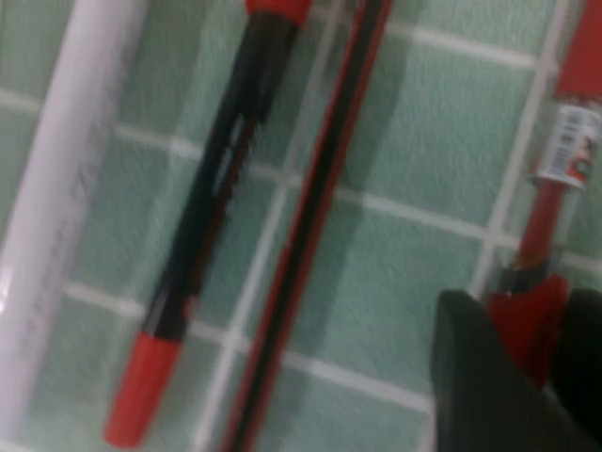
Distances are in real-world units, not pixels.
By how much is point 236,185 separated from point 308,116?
23mm

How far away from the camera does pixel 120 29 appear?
0.418 feet

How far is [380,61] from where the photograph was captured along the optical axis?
0.131m

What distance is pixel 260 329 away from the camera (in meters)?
0.127

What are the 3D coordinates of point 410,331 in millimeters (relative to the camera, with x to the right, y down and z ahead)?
(26, 22, 128)

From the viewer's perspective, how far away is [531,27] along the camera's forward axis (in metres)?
0.128

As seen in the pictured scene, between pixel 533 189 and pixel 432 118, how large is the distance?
0.089 ft

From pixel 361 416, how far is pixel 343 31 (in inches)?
3.41

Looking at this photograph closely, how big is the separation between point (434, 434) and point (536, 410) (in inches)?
2.43

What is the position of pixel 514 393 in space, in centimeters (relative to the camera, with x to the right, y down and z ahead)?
(2.9, 2.1, 7.5)

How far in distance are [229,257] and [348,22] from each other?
60mm

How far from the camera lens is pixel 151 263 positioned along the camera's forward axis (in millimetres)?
133

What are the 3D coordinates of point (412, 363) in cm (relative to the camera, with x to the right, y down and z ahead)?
(2.7, 2.9, 12.7)

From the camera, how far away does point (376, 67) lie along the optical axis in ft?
0.428

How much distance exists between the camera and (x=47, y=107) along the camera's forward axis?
12.5 centimetres

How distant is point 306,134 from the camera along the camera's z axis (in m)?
0.129

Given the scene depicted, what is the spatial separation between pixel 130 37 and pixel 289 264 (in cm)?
6.2

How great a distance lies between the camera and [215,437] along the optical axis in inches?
5.12
